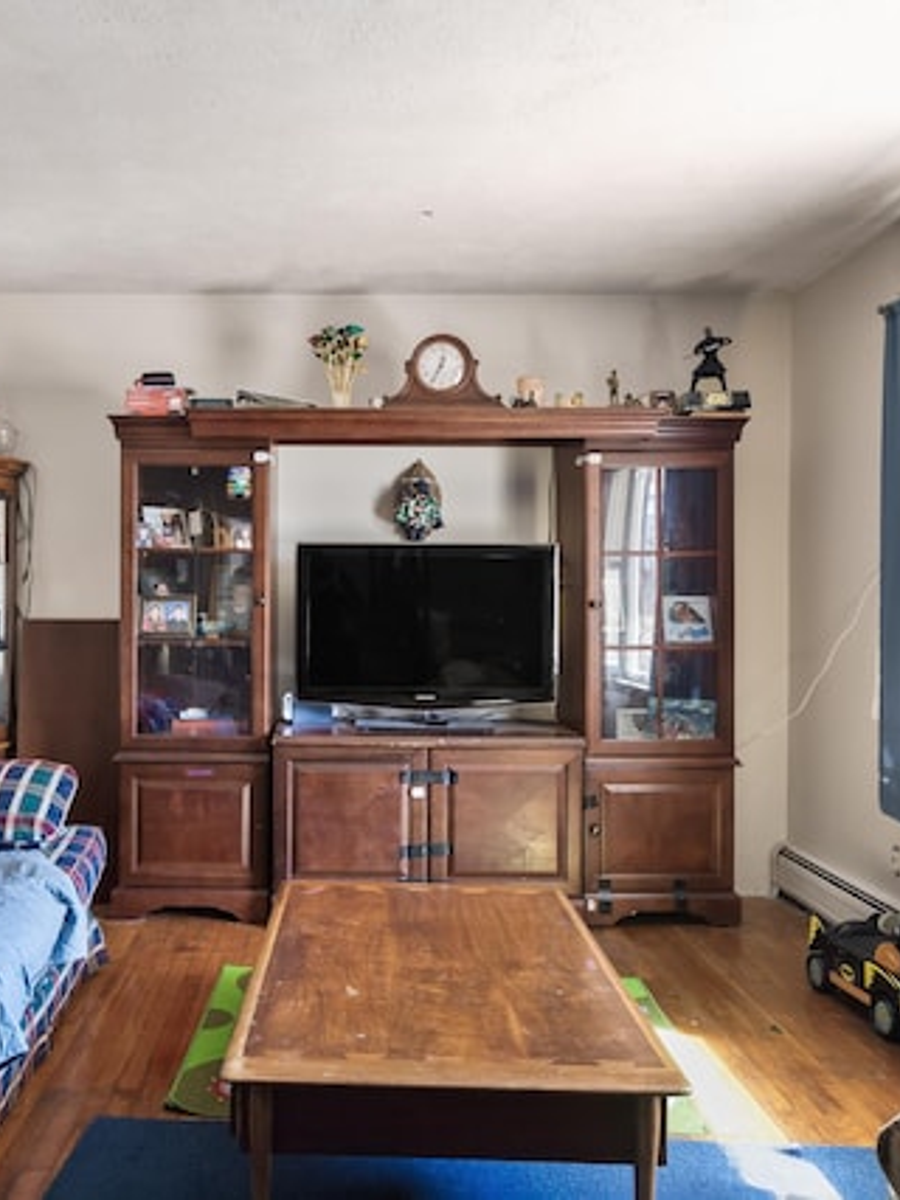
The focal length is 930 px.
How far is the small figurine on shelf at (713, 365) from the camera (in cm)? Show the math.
Opposite edges: (709, 327), (709, 411)
True size ≈ 32.3 cm
Size in the image = 411 − 327 = 84 px
Distance = focal length × true size ÷ size in the image = 930 × 32.3 ÷ 84 = 357.6 cm
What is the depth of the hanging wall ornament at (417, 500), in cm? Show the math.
Opposite edges: (416, 460), (420, 541)
True size ≈ 33.0 cm
Size in the image = √((420 − 416)² + (541 − 460)²) = 81 px
Distance = focal length × true size ÷ size in the image = 930 × 33.0 ÷ 81 = 378.9 cm
